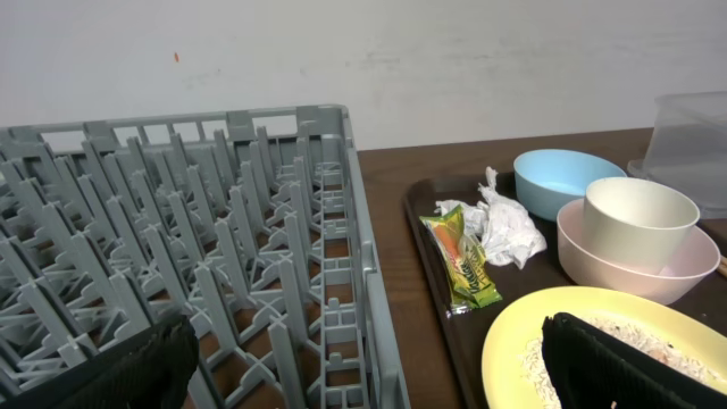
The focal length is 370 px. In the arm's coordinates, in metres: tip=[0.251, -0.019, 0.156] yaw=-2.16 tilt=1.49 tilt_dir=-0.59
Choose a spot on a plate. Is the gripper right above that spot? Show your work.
Plate: at (584, 301)
Going straight down, the gripper lands: below the picture
Error right in the picture ≈ 0.174 m
Error up in the picture ≈ 0.150 m
Picture right, in the arm's axes = (cos(yaw), sin(yaw)) = (cos(-2.16), sin(-2.16)) = (-0.556, -0.831)
Picture up, in the arm's axes = (-sin(yaw), cos(yaw)) = (0.831, -0.556)
Move = error right × picture right + error up × picture up = 0.174 × (-0.556, -0.831) + 0.150 × (0.831, -0.556) = (0.028, -0.228) m
Goal = tip + move = (0.251, -0.019) + (0.028, -0.228) = (0.279, -0.247) m
Length of the move = √(0.028² + (-0.228)²) = 0.230 m
Lined up (within 0.02 m)? 0.230 ≥ 0.02, so no
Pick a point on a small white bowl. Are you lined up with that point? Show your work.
Small white bowl: at (632, 208)
Going straight down, the gripper lands: below the picture
Error right in the picture ≈ 0.234 m
Error up in the picture ≈ 0.210 m
Picture right, in the arm's axes = (cos(yaw), sin(yaw)) = (cos(-2.16), sin(-2.16)) = (-0.556, -0.831)
Picture up, in the arm's axes = (-sin(yaw), cos(yaw)) = (0.831, -0.556)
Move = error right × picture right + error up × picture up = 0.234 × (-0.556, -0.831) + 0.210 × (0.831, -0.556) = (0.044, -0.311) m
Goal = tip + move = (0.251, -0.019) + (0.044, -0.311) = (0.295, -0.330) m
Length of the move = √(0.044² + (-0.311)²) = 0.314 m
Lined up (within 0.02 m)? 0.314 ≥ 0.02, so no
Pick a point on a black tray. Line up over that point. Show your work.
Black tray: at (702, 305)
Going straight down, the gripper lands: below the picture
Error right in the picture ≈ 0.278 m
Error up in the picture ≈ 0.155 m
Picture right, in the arm's axes = (cos(yaw), sin(yaw)) = (cos(-2.16), sin(-2.16)) = (-0.556, -0.831)
Picture up, in the arm's axes = (-sin(yaw), cos(yaw)) = (0.831, -0.556)
Move = error right × picture right + error up × picture up = 0.278 × (-0.556, -0.831) + 0.155 × (0.831, -0.556) = (-0.026, -0.317) m
Goal = tip + move = (0.251, -0.019) + (-0.026, -0.317) = (0.225, -0.336) m
Length of the move = √((-0.026)² + (-0.317)²) = 0.318 m
Lined up before the move (within 0.02 m)? 0.318 ≥ 0.02, so no
